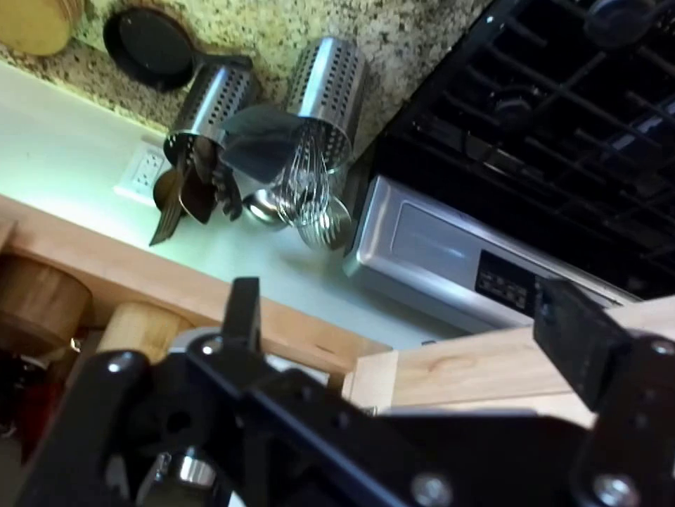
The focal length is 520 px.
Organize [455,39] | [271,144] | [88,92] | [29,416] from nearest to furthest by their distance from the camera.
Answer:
1. [29,416]
2. [271,144]
3. [455,39]
4. [88,92]

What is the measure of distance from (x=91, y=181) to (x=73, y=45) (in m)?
0.259

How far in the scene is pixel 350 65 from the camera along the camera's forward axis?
79.4 cm

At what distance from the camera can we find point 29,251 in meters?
0.435

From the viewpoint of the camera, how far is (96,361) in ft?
0.339

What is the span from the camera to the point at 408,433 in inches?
3.40

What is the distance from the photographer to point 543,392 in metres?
0.363

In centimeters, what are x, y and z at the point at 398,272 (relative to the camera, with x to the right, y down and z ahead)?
(9.6, 3.0, 83.2)

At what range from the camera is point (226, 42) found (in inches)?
33.31

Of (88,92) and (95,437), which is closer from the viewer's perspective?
(95,437)

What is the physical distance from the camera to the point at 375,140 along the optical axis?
3.139 feet

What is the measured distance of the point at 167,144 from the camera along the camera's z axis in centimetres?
81.7

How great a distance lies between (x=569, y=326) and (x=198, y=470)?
40.6 cm

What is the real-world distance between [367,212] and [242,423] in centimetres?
76.4

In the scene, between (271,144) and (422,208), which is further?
(422,208)

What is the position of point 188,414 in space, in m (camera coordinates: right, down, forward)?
(-0.033, 0.036, 0.113)

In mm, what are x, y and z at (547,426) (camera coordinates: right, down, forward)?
(38, 31, 96)

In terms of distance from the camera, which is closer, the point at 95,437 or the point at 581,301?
the point at 95,437

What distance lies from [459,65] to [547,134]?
0.675 ft

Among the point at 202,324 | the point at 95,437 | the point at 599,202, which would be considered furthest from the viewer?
the point at 599,202

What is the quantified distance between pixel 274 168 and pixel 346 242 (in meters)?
0.219

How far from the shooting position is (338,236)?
0.806 meters

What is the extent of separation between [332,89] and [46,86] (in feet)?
1.589
